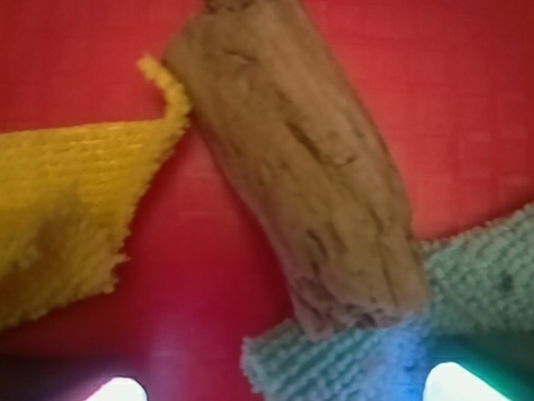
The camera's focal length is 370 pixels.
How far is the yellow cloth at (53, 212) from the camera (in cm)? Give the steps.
True size ≈ 3.1 cm
Edge pixels: (19, 132), (90, 296)
Apparent size = √((90 − 19)² + (296 − 132)²) = 179 px
Depth = focal length × true size / apparent size = 370 × 3.1 / 179 = 6.4 cm
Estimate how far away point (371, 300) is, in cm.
5.1
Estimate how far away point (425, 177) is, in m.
0.068
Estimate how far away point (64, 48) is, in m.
0.064
